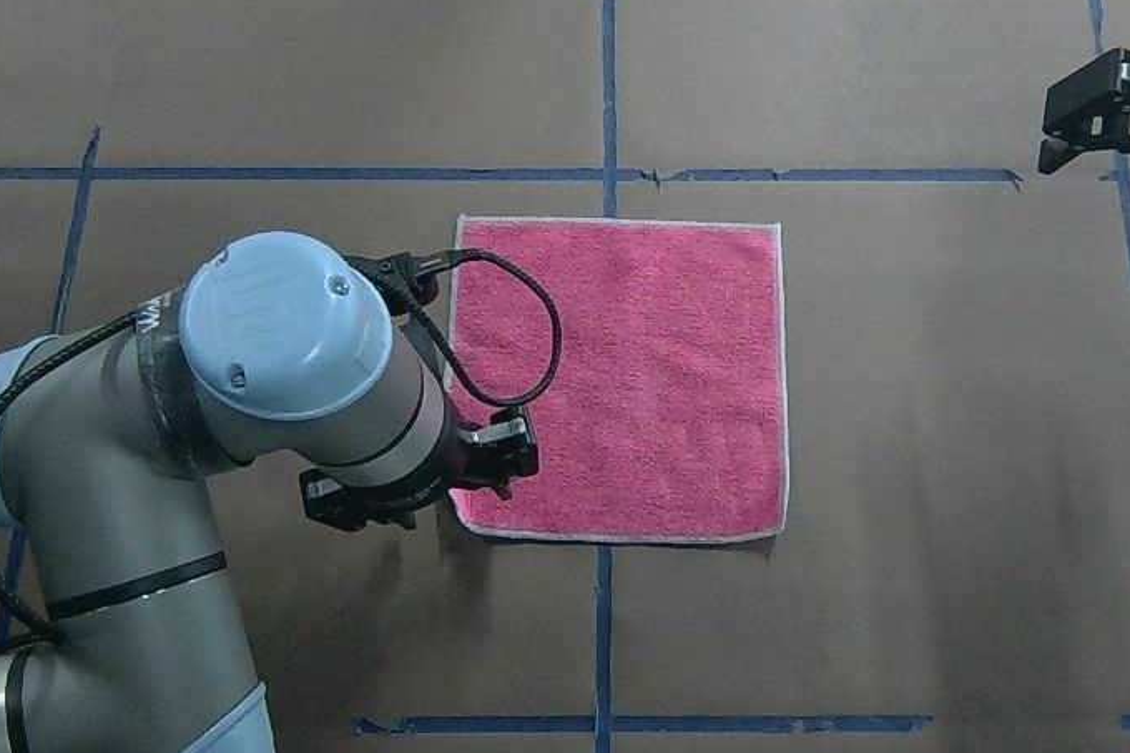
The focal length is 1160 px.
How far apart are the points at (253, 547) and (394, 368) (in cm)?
33.9
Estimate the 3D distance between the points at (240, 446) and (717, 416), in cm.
40.0
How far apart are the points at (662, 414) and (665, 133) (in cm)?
22.8
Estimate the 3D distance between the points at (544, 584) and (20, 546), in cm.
35.8
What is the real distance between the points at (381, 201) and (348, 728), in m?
0.380
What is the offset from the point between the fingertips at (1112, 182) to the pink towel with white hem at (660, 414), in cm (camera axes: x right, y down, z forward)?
-27.1, 15.2, 12.4
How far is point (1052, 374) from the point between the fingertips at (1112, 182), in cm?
18.9
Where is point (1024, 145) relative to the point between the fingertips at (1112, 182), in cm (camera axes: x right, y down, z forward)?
1.5, -5.2, 20.5
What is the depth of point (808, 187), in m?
0.894
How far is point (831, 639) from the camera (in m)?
0.778
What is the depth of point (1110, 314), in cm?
85.9
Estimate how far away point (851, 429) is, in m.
0.829
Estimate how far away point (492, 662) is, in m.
0.767
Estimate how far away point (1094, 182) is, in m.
0.898
